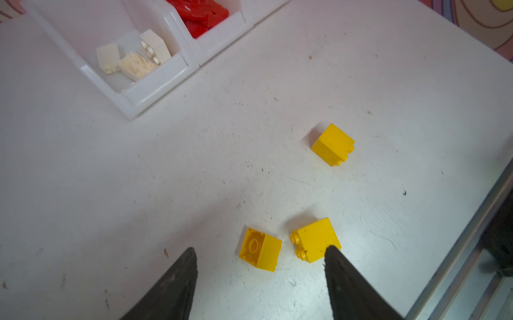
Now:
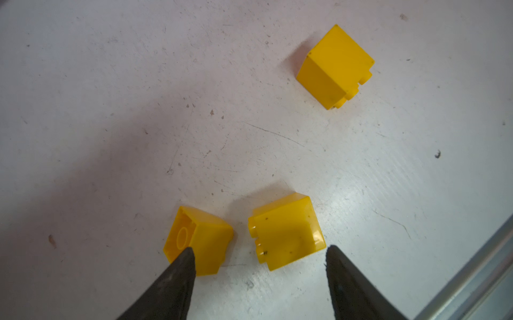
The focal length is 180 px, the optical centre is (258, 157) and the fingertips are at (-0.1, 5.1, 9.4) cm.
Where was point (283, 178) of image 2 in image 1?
[308, 209]
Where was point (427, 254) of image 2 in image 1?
[410, 261]
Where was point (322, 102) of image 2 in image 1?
[328, 162]
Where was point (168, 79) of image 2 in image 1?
[236, 151]
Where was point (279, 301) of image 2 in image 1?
[314, 296]
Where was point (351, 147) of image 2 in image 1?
[348, 189]
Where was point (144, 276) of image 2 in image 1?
[224, 277]
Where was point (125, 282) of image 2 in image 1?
[211, 281]
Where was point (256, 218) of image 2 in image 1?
[299, 231]
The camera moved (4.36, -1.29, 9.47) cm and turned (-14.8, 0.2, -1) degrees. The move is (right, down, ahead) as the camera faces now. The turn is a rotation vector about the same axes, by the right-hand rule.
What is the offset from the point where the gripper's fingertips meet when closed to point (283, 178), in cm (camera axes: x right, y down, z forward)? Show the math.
Same point in image 1: (308, 209)
Lens distortion: small
Without the rotation = (308, 209) rotated by (14.8, -0.2, 1) degrees = (305, 162)
Parallax in x = 305 - 283 = 22 px
Pixels from centre = 305 - 258 = 47 px
Depth = (focal length * move right - pixels from centre * move ahead) / parallax = (180 * 4.36 - 47 * 9.47) / 22 = (784.8 - 445.09) / 22 = 339.71 / 22 = 15.4 cm
Right of the camera = (x - centre x) * depth / focal length = (283 - 258) * 15.4 / 180 = 2.1 cm
Down from the camera = (y - centre y) * depth / focal length = (178 - 157) * 15.4 / 180 = 1.8 cm
From the fingertips = (right, down, depth) - fingertips = (2.1, 1.8, 15.4) - (-0.1, 5.1, 9.4) = (2.2, -3.3, 6.0) cm
Between the fingers? no
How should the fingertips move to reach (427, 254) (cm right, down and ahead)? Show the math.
Same point in image 1: (410, 261)
Lens distortion: small
Without the rotation = (410, 261) rotated by (14.8, -0.2, 1) degrees = (392, 208)
Parallax in y = 208 - 254 = -46 px
Pixels from centre = 208 - 157 = 51 px
Depth = (focal length * move down - pixels from centre * move ahead) / parallax = (180 * (-1.29) - 51 * 9.47) / (-46) = (-232.2 - 482.97) / (-46) = -715.17 / (-46) = 15.5 cm
Right of the camera: about 14.6 cm
Down from the camera: about 7.9 cm
From the fingertips = (right, down, depth) - fingertips = (14.6, 7.9, 15.5) - (-0.1, 5.1, 9.4) = (14.7, 2.8, 6.1) cm
Between the fingers? no
